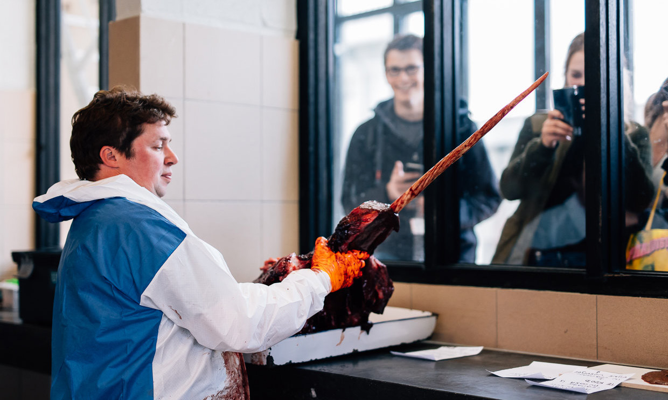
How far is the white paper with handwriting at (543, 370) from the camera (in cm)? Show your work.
Opposite edges: (490, 372), (586, 367)
True size ≈ 26.4 cm
Apparent size = √((586 - 490)² + (372 - 367)²) = 96 px
Focal length ≈ 650 px
Distance = focal length · true size / apparent size = 650 · 26.4 / 96 = 178.8 cm
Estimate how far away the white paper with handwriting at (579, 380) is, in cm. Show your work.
Opposite edges: (525, 380), (633, 374)
True size ≈ 27.1 cm
Apparent size = √((633 - 525)² + (380 - 374)²) = 108 px
Distance = focal length · true size / apparent size = 650 · 27.1 / 108 = 163.1 cm
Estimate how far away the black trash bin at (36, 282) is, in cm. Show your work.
Opposite edges: (36, 250), (40, 325)
True size ≈ 31.0 cm
Apparent size = √((40 - 36)² + (325 - 250)²) = 75 px
Distance = focal length · true size / apparent size = 650 · 31.0 / 75 = 268.7 cm
